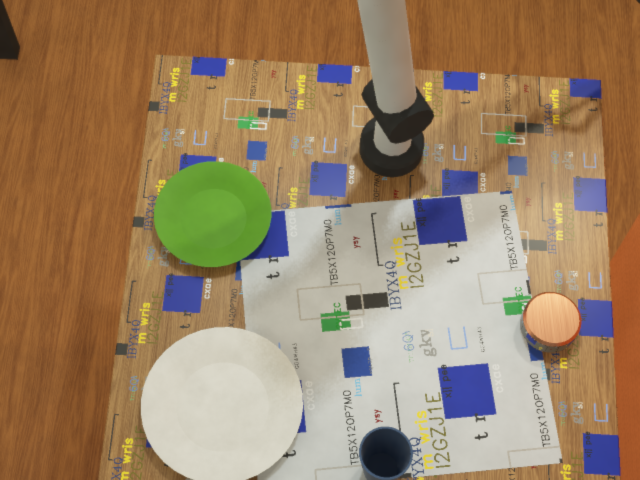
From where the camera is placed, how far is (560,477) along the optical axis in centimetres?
164.5

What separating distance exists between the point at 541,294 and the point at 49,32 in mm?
1762

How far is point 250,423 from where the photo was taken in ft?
5.463

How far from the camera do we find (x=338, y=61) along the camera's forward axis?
118.16 inches

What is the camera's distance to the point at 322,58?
3.004 meters

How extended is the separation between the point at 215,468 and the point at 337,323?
0.913ft

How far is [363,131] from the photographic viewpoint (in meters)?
1.831

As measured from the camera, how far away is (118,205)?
282.1 centimetres

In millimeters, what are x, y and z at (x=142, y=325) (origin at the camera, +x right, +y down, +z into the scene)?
(-261, 125, 1728)

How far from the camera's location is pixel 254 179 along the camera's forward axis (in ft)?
5.926

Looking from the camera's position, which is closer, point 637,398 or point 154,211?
point 154,211

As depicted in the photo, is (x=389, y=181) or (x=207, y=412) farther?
(x=389, y=181)

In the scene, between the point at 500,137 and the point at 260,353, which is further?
the point at 500,137

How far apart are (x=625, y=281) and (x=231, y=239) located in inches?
40.34

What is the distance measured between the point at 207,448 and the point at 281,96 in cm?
58.5

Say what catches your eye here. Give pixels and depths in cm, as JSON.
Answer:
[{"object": "plate", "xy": [221, 404], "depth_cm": 167.6}]

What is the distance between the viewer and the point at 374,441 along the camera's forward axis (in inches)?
63.26

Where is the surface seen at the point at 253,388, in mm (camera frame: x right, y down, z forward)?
(-95, 213, 1687)
